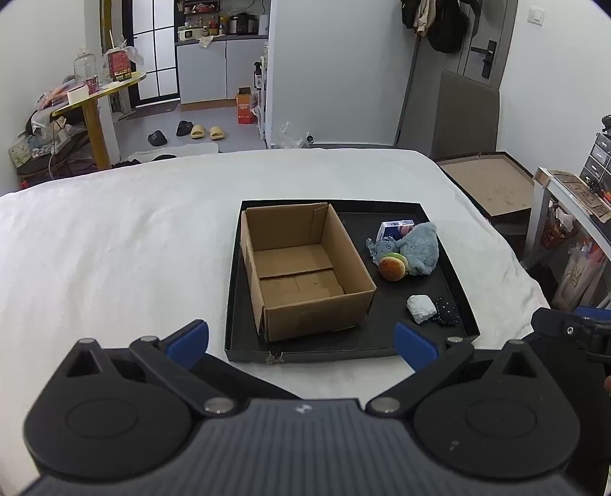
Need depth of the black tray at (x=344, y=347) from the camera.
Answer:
roughly 36.6 cm
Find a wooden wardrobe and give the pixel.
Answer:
There isn't a wooden wardrobe in this view.
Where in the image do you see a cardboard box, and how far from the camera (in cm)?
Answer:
(x=306, y=267), 44.9 cm
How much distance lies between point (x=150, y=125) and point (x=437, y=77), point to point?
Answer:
roughly 216.1 cm
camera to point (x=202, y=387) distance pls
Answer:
roughly 6.1 cm
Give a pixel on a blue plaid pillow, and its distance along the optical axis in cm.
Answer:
This image doesn't seem to have a blue plaid pillow in it.
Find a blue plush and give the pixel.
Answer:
(x=416, y=248)
